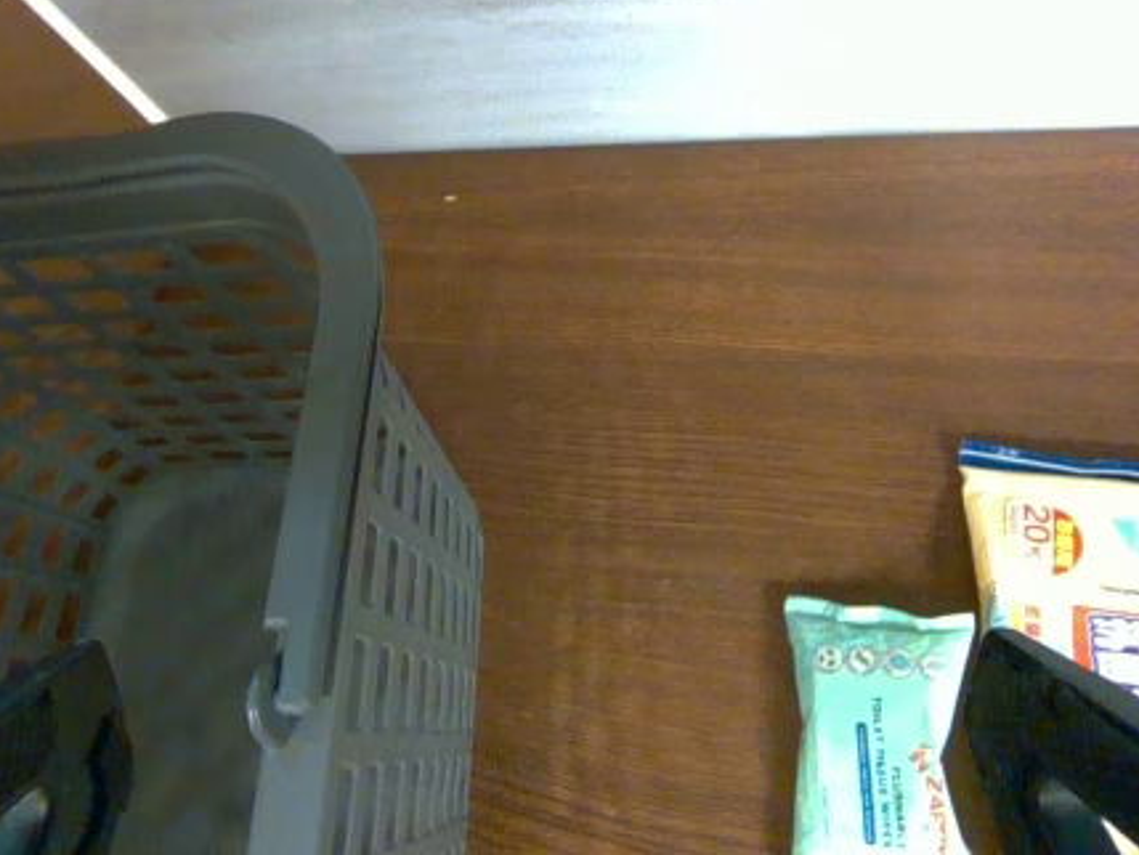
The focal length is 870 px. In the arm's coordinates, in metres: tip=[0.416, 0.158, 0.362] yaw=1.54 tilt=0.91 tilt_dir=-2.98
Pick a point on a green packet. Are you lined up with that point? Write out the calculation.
Green packet: pixel (880, 657)
Where the gripper would land, going straight down: (722, 756)
Offset right in the image ≈ 0.077 m
Offset up in the image ≈ 0.041 m
Image right, in the arm's axes = (cos(yaw), sin(yaw)) = (cos(1.54), sin(1.54)) = (0.031, 1.000)
Image up, in the arm's axes = (-sin(yaw), cos(yaw)) = (-1.000, 0.031)
Move = offset right · image right + offset up · image up = 0.077 · (0.031, 1.000) + 0.041 · (-1.000, 0.031) = (-0.039, 0.078) m
Target = tip + move = (0.416, 0.158) + (-0.039, 0.078) = (0.377, 0.236) m
Distance to move = √((-0.039)² + 0.078²) = 0.087 m
Lined up (within 0.02 m)? 0.087 ≥ 0.02, so no
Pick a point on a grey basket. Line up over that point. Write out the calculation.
Grey basket: pixel (59, 420)
Where the gripper would land, going straight down: (722, 756)
Offset right in the image ≈ -0.323 m
Offset up in the image ≈ 0.155 m
Image right, in the arm's axes = (cos(yaw), sin(yaw)) = (cos(1.54), sin(1.54)) = (0.031, 1.000)
Image up, in the arm's axes = (-sin(yaw), cos(yaw)) = (-1.000, 0.031)
Move = offset right · image right + offset up · image up = -0.323 · (0.031, 1.000) + 0.155 · (-1.000, 0.031) = (-0.165, -0.318) m
Target = tip + move = (0.416, 0.158) + (-0.165, -0.318) = (0.251, -0.160) m
Distance to move = √((-0.165)² + (-0.318)²) = 0.358 m
Lined up before the move (within 0.02 m)? 0.358 ≥ 0.02, so no
